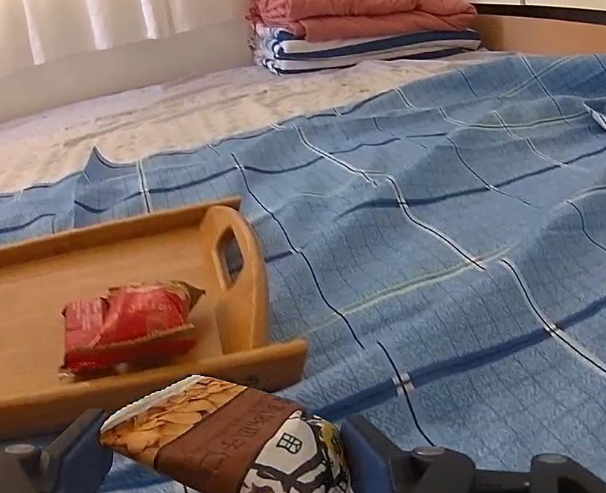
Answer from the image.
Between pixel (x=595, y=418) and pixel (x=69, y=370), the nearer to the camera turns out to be pixel (x=595, y=418).
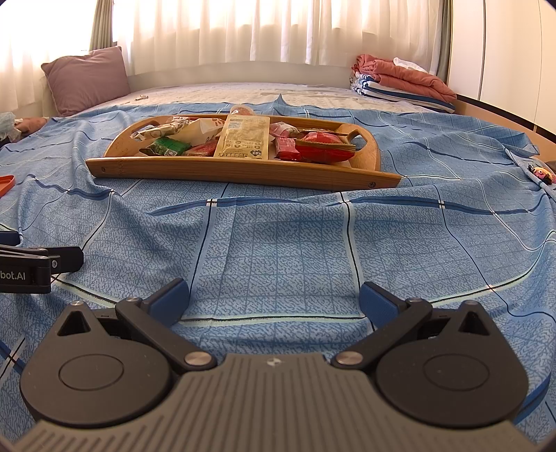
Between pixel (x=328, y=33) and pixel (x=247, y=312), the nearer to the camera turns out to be pixel (x=247, y=312).
